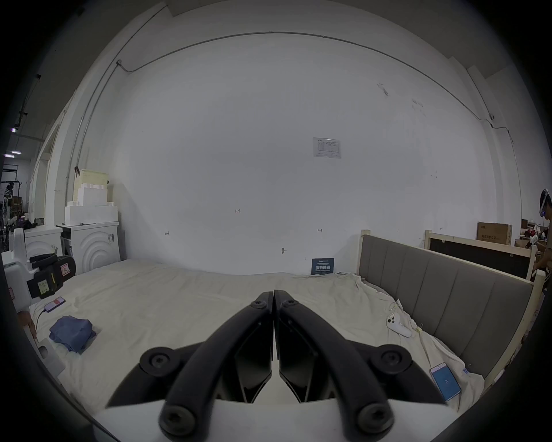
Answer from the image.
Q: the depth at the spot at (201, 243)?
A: 118.6 centimeters
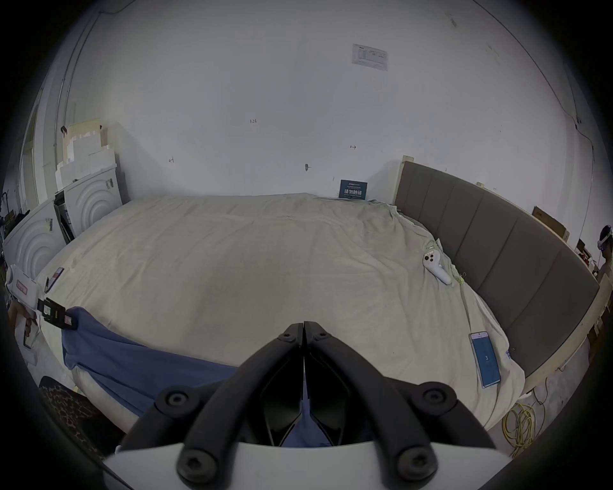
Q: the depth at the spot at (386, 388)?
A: 4.5 centimeters
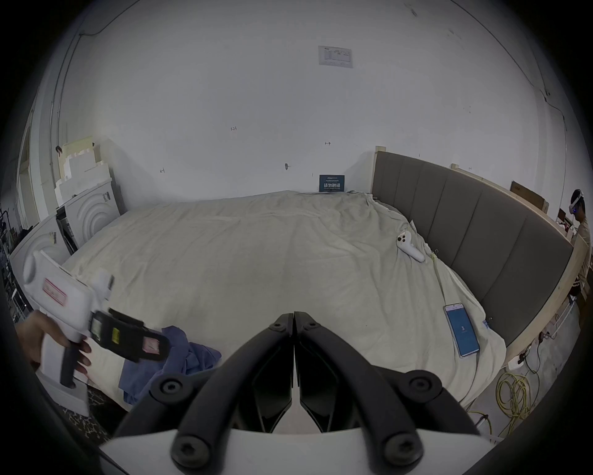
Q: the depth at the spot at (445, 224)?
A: 44.6 centimeters
